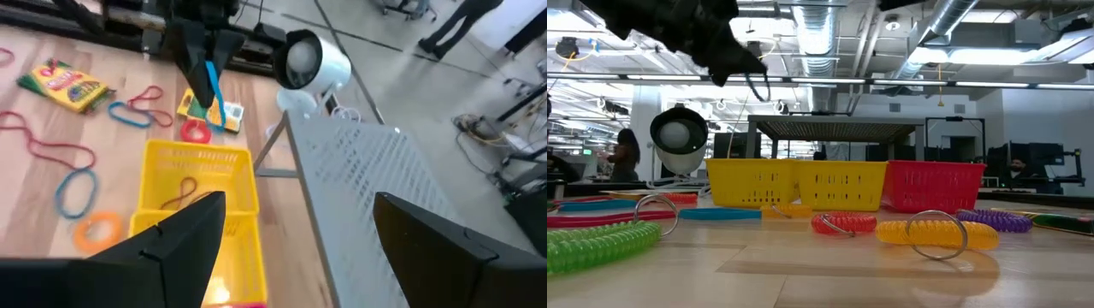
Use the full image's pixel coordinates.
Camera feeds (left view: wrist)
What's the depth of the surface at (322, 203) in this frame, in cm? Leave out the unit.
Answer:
30.8
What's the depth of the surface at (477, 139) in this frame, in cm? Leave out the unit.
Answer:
290.3
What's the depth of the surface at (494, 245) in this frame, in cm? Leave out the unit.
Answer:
6.4
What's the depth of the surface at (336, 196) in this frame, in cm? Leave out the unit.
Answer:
32.1
